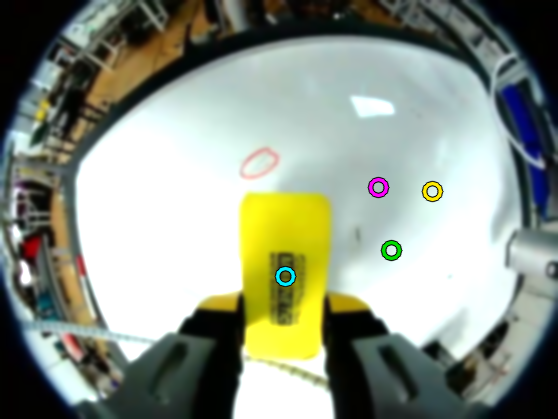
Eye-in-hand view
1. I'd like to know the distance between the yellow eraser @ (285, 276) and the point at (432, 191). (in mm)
Somewhere around 170 millimeters.
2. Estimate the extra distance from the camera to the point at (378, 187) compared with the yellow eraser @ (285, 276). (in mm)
Around 54 millimeters deeper.
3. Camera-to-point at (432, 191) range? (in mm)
Roughly 144 millimeters from the viewpoint.
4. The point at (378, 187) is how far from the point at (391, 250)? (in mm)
Looks like 59 millimeters.
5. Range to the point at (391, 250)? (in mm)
148 millimeters, roughly.
